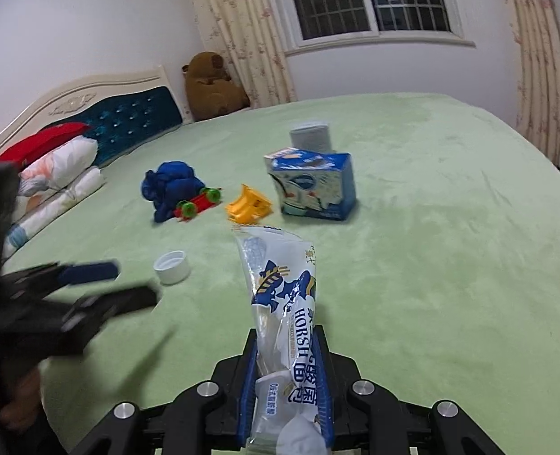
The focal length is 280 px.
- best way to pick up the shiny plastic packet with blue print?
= Grip gently around the middle, don't squeeze hard
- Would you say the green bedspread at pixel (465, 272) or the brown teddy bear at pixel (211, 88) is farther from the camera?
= brown teddy bear
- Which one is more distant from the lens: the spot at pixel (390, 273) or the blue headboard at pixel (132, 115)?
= blue headboard at pixel (132, 115)
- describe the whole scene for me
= A gripper is holding a shiny white and blue packet above a large bed with a pale green cover. Further back are a small white cylinder, a yellow object, a red and green toy, a dark blue bundle and a blue and white box with a grey round item behind it. A padded headboard, stacked bedding and a brown stuffed toy are at the far left, with a barred window and patterned curtains behind.
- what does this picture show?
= A black gripper with a white and blue packet over a green-covered bed that has toys and small items scattered on it.
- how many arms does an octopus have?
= Eight
